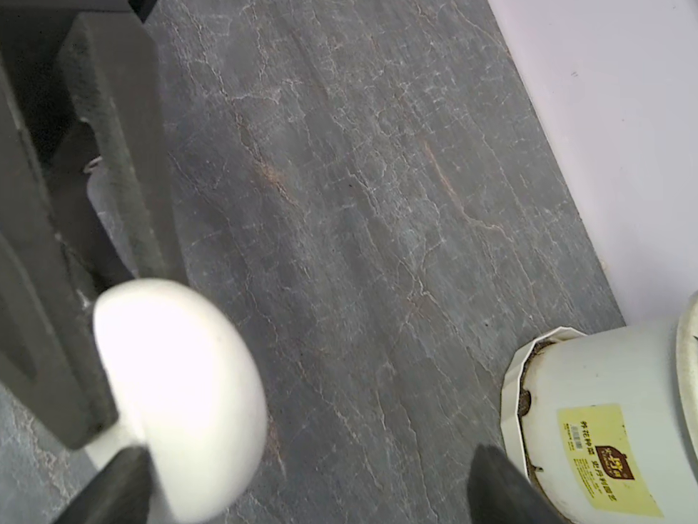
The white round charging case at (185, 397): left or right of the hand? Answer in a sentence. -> In this image, the white round charging case at (185, 397) sits on the gripper's left.
